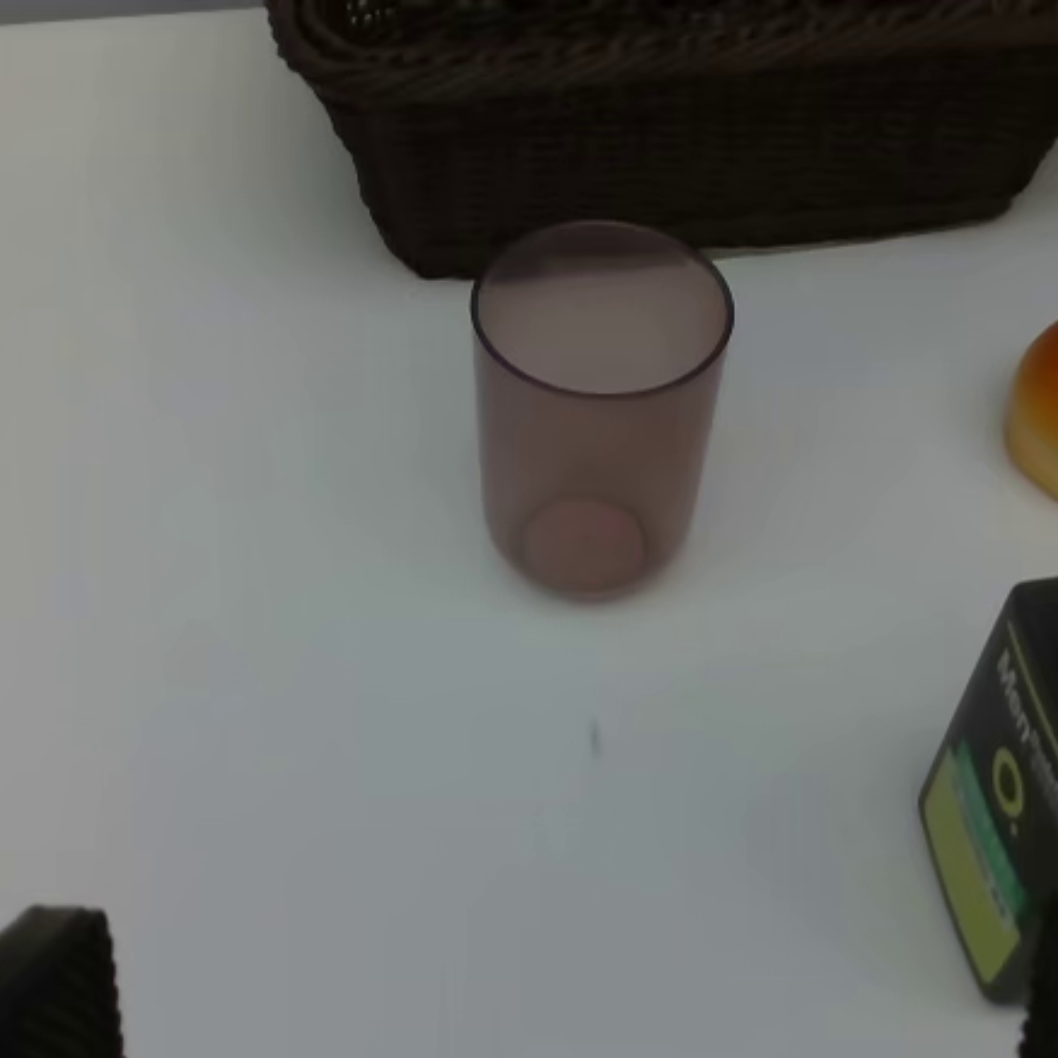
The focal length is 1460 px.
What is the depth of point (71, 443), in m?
0.468
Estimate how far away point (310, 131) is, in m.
0.571
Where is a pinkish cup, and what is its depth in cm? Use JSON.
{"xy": [597, 399], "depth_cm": 35.3}
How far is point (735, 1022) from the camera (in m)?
0.353
